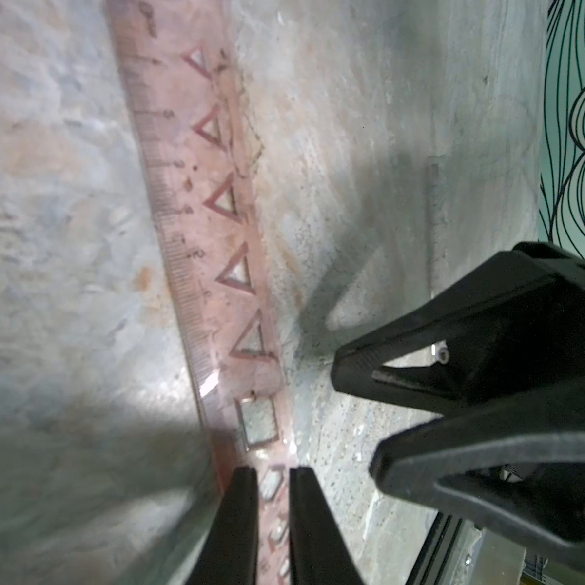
Tell me the sideways distance I'd have to cover to line up with the ruler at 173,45.
Answer: 23 millimeters to the left
How far should the end effector advance along its axis to be level with the ruler?
Answer: 31 millimeters
In its own camera frame, must the tool tip rise or drop to point straight at the ruler?
Answer: up
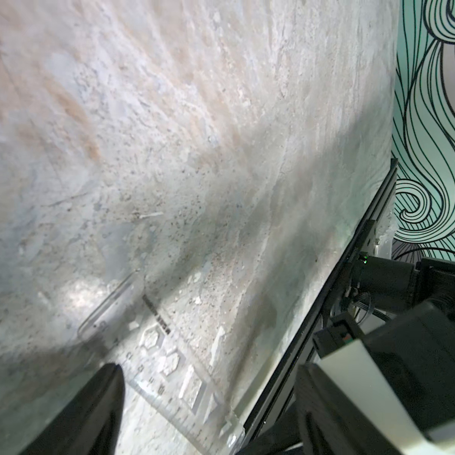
Tell me the sideways distance I'd have to cover to line up with the ruler.
Answer: 33 millimeters to the left
How far should the end effector advance along its axis to be level with the ruler?
Answer: 18 millimeters
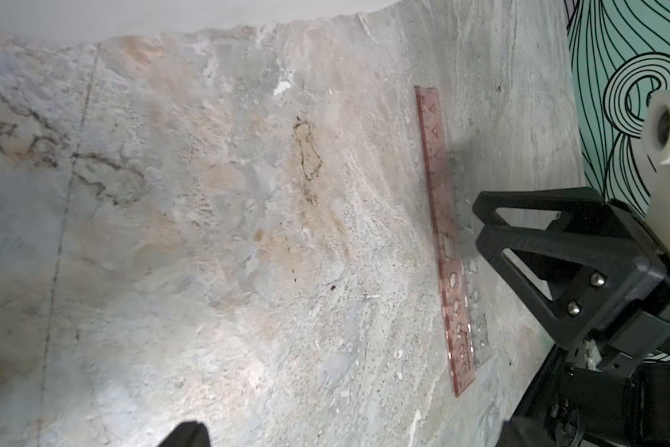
Tell me the sideways distance I'd have to cover to line up with the reddish ruler at 437,164.
Answer: 60 millimeters to the right
How far should the end effector advance along its axis to be level with the reddish ruler at 437,164?
Answer: 205 millimeters
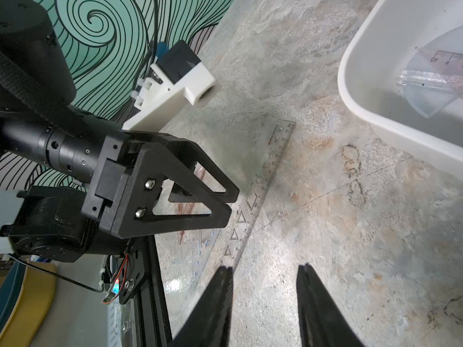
Tell me the sideways distance I'd have to cover to line up with the ruler at 222,243.
Answer: 47 millimeters to the left
How far should the end effector advance along its axis to be level with the ruler at 222,243?
Answer: 120 millimeters
